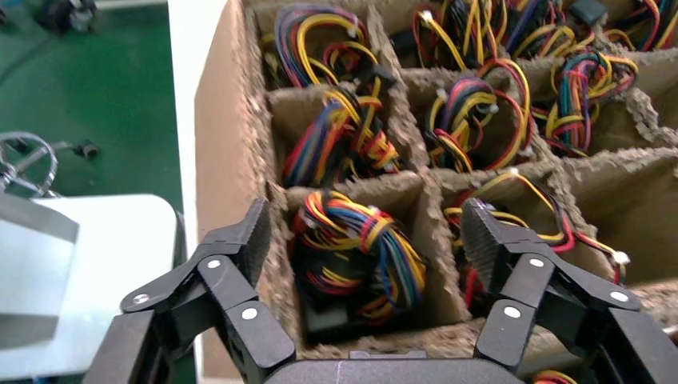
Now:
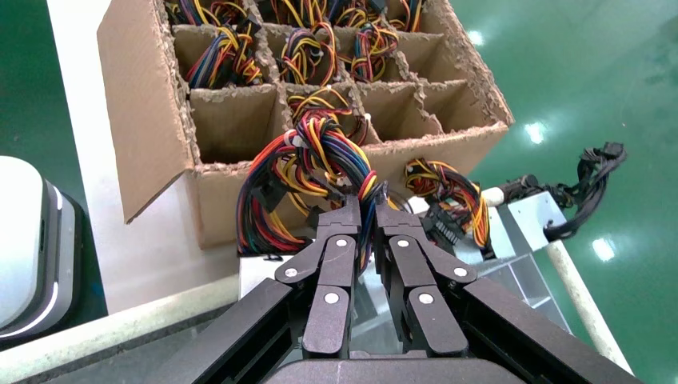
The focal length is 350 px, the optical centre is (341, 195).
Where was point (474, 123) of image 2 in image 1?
out of view
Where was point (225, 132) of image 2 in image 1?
hidden
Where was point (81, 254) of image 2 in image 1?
hidden
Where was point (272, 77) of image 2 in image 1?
[416, 164]
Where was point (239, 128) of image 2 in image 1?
hidden
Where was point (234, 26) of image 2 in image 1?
[356, 82]
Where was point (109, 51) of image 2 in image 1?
[198, 126]
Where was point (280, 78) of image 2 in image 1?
[429, 164]
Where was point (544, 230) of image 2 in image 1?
out of view
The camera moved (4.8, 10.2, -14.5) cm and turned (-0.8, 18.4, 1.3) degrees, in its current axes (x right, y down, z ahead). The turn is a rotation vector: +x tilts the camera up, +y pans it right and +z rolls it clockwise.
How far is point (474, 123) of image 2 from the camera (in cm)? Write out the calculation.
In image 1: out of view, so can't triangulate
Depth ~ 47.6 cm
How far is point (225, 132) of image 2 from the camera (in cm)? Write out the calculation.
In image 1: hidden, so can't triangulate
Depth ~ 38.9 cm
